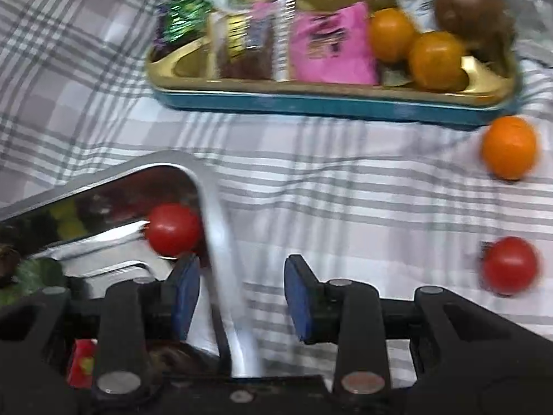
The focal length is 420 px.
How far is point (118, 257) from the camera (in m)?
0.263
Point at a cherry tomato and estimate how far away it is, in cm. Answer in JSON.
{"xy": [172, 233], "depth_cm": 23.6}
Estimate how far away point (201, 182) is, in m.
0.244
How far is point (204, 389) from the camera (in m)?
0.056
